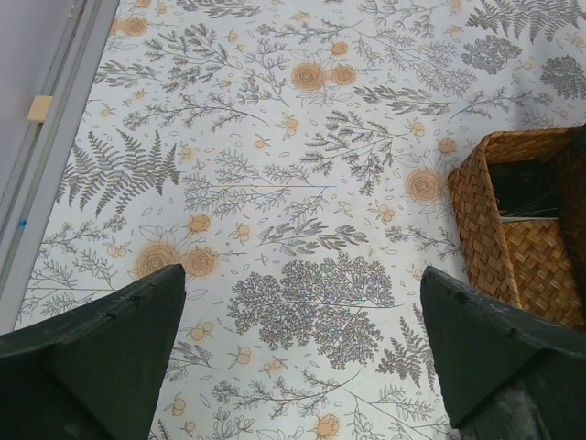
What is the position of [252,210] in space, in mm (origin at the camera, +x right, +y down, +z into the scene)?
(-41, -10, 399)

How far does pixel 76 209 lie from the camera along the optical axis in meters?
0.403

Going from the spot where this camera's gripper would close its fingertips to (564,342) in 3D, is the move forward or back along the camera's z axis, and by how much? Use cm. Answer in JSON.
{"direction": "back", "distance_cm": 7.4}

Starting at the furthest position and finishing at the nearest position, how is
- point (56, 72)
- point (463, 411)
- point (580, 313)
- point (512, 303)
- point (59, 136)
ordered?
point (56, 72) > point (59, 136) > point (580, 313) > point (512, 303) > point (463, 411)

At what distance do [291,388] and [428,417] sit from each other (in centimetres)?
12.1

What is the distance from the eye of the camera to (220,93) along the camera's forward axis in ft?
1.467

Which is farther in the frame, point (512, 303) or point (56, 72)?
point (56, 72)

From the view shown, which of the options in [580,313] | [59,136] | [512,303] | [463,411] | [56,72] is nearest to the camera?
[463,411]

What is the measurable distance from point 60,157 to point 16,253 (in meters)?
0.108

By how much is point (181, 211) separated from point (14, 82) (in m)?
0.258

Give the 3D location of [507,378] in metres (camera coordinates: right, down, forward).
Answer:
(0.046, 0.034, 0.082)

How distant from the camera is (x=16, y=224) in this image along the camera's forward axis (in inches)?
16.07

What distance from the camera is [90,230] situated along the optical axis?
39.5cm

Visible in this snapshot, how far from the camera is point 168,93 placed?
449 mm

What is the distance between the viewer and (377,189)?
40.4 centimetres

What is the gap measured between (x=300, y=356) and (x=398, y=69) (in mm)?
336

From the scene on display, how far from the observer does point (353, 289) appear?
0.370m

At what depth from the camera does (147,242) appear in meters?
0.390

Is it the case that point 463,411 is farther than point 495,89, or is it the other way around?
point 495,89

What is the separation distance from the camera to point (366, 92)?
17.52 inches

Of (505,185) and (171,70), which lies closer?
(505,185)

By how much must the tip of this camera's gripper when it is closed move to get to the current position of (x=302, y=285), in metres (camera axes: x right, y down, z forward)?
(0.006, 0.042, 0.223)

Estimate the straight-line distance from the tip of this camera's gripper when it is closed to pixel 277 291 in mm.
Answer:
227

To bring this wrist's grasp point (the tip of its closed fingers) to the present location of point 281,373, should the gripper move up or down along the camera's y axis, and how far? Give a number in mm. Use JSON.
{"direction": "down", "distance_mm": 115}

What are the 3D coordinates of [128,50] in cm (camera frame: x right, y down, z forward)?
(-19.4, -19.9, 47.0)

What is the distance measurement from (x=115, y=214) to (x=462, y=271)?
348mm

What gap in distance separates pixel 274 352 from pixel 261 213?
13.4 centimetres
